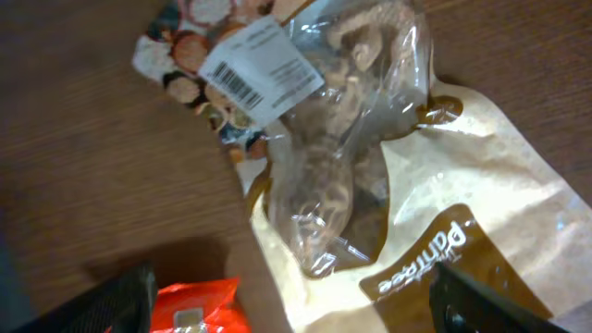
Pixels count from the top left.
the packet located at (x=403, y=183) horizontal side vs hand: right
the packet located at (x=403, y=183) forward separation from fingertips along the gripper's pointing direction: 5.7 cm
